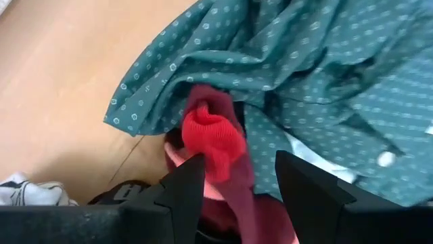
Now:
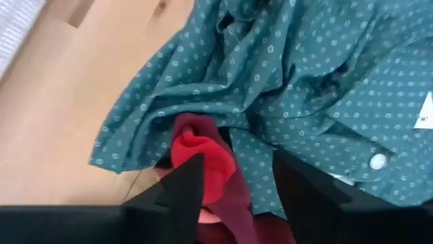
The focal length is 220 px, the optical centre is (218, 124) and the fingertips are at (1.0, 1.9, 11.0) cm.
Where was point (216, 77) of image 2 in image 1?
[245, 49]
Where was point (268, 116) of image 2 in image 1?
[287, 97]
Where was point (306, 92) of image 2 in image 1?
[329, 79]
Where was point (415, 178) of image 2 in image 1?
[415, 180]
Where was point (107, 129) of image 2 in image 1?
[126, 87]
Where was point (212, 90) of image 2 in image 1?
[246, 62]
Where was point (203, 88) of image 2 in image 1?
[237, 58]
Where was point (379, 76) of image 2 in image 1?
[405, 74]
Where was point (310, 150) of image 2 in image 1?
[321, 138]
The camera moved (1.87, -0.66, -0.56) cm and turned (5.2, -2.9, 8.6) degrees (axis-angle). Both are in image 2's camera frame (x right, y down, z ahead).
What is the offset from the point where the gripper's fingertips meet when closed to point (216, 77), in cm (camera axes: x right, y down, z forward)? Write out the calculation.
Match in image 1: (245, 49)
Lens distortion: small
With the camera's turn undone = (245, 49) rotated by (-5.2, 2.9, -8.6) degrees = (246, 66)
Disparity in x = 246 - 216 = 30 px
Pixels from centre = 246 - 218 = 28 px
Depth = (focal length · move right - pixels from centre · move ahead) / disparity = (220 · 1.87 - 28 · (-0.56)) / 30 = (411.4 - (-15.68)) / 30 = 427.08 / 30 = 14.2 cm
Right of the camera = (x - centre x) · depth / focal length = (216 - 218) · 14.2 / 220 = -0.1 cm
Down from the camera = (y - centre y) · depth / focal length = (77 - 124) · 14.2 / 220 = -3.0 cm
Offset = (right, down, depth) - fingertips = (-0.1, -3.0, 14.2) - (1.0, 1.9, 11.0) = (-1.1, -4.9, 3.2) cm
Would the fingertips close on that exact spot? no
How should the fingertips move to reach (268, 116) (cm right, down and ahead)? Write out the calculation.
Match in image 1: (287, 97)
Lens distortion: small
With the camera's turn undone = (287, 97) rotated by (-5.2, 2.9, -8.6) degrees = (295, 106)
Disparity in x = 295 - 268 = 27 px
Pixels from centre = 295 - 218 = 77 px
Depth = (focal length · move right - pixels from centre · move ahead) / disparity = (220 · 1.87 - 77 · (-0.56)) / 27 = (411.4 - (-43.12)) / 27 = 454.52 / 27 = 16.8 cm
Right of the camera = (x - centre x) · depth / focal length = (268 - 218) · 16.8 / 220 = 3.8 cm
Down from the camera = (y - centre y) · depth / focal length = (116 - 124) · 16.8 / 220 = -0.6 cm
Offset = (right, down, depth) - fingertips = (3.8, -0.6, 16.8) - (1.0, 1.9, 11.0) = (2.8, -2.5, 5.8) cm
Would the fingertips close on that exact spot? no
